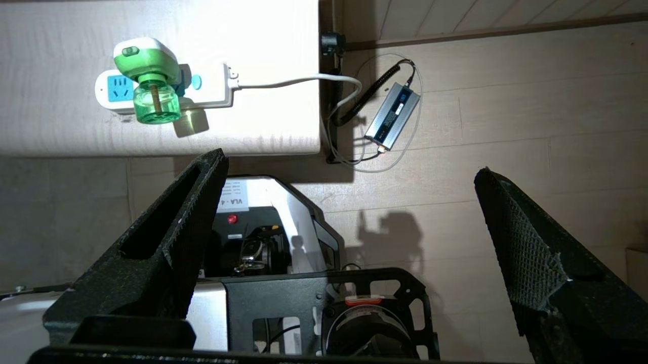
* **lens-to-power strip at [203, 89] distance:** 39.9 cm
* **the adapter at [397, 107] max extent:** 21.1 cm
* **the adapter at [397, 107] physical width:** 10.0 cm
